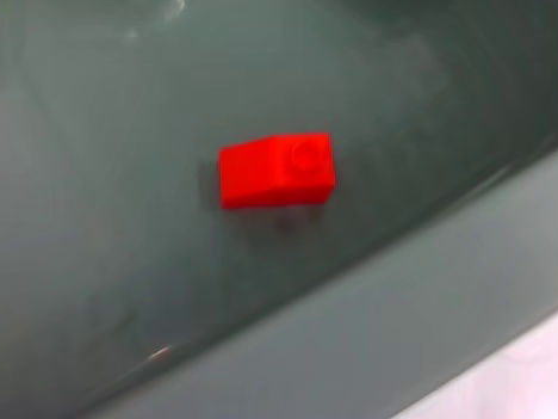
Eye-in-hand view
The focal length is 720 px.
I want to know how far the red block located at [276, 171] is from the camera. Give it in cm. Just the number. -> 19.7
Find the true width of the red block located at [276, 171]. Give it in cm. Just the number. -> 3.3
